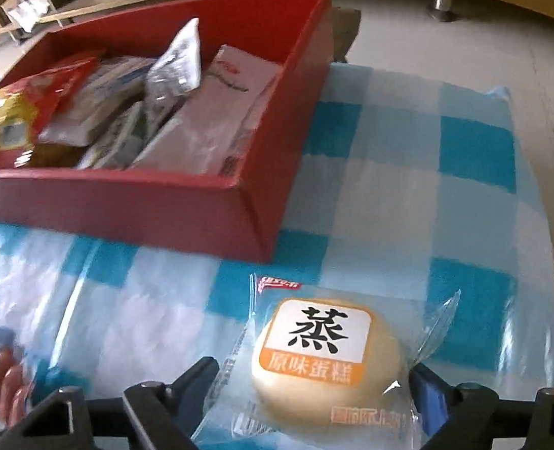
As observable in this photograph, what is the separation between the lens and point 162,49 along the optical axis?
0.299m

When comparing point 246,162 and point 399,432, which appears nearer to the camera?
point 399,432

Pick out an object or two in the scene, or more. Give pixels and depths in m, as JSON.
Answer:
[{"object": "wrapped steamed cake", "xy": [328, 369], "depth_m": 0.105}]

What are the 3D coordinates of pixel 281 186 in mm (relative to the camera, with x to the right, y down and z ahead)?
(2, -20, 196)

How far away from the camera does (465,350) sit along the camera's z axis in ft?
0.535

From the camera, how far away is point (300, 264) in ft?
0.646

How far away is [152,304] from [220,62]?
166 millimetres

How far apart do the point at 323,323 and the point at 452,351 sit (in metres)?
0.090

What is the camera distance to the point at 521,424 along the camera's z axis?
2.67 inches

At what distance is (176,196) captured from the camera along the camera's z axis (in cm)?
15.5

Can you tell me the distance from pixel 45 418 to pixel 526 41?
101.7 cm

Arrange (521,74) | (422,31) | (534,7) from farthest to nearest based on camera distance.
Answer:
(422,31) → (521,74) → (534,7)

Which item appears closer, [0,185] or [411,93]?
[0,185]

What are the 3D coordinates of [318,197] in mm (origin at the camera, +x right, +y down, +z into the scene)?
(24, -16, 217)

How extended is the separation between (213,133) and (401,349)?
144 mm

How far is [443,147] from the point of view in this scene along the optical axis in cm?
22.4

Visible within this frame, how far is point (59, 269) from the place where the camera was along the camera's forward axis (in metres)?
0.221

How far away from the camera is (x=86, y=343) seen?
0.193 meters
